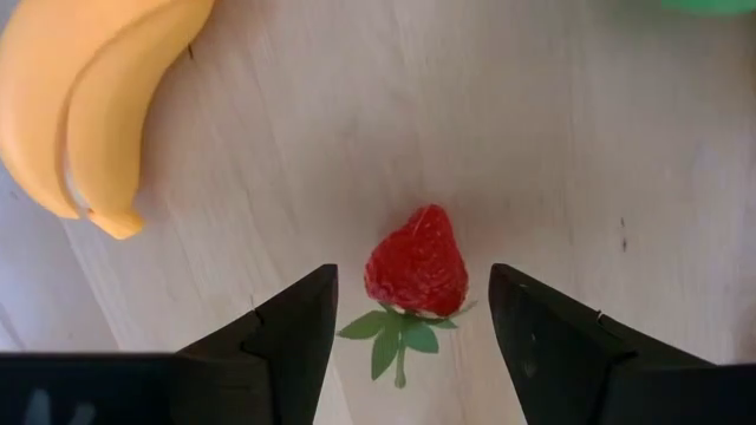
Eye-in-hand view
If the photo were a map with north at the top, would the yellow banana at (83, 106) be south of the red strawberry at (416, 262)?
no
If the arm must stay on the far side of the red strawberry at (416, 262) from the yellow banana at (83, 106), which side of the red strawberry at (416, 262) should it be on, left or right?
right
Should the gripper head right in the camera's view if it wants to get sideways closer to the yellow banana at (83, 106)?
no
